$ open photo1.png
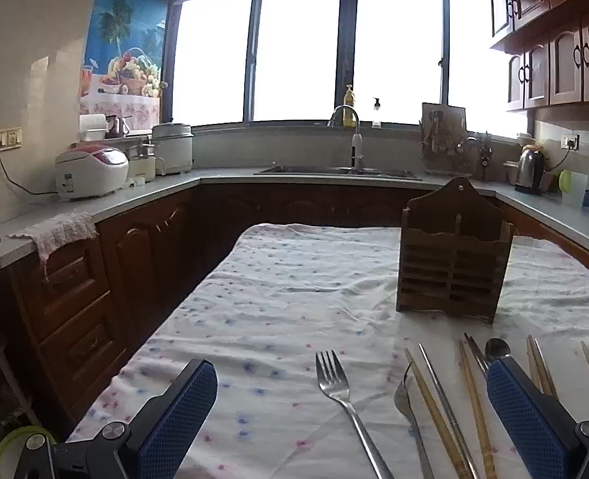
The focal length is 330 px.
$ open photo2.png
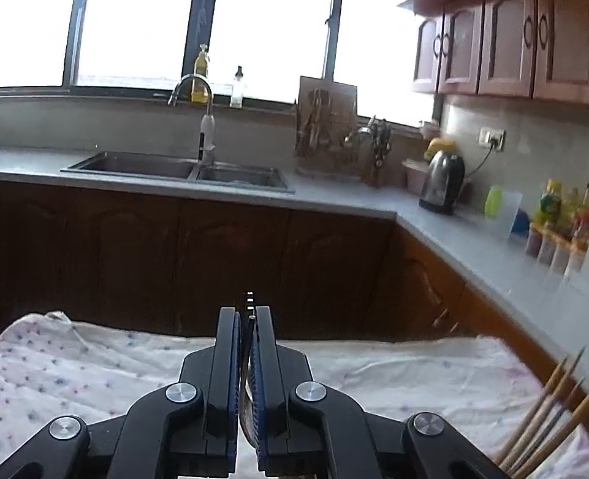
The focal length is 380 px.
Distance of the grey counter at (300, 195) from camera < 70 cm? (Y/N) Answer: N
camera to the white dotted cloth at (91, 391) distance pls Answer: 35 cm
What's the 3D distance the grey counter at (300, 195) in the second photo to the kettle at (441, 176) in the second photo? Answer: 53 cm
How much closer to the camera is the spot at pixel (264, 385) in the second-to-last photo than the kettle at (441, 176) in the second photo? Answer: 100 cm
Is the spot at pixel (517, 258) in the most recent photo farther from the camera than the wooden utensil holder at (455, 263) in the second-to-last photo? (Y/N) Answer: Y
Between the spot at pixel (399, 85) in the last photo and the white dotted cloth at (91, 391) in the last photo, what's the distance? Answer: 193 cm
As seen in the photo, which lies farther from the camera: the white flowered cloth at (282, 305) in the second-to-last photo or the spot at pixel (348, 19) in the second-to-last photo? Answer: the spot at pixel (348, 19) in the second-to-last photo
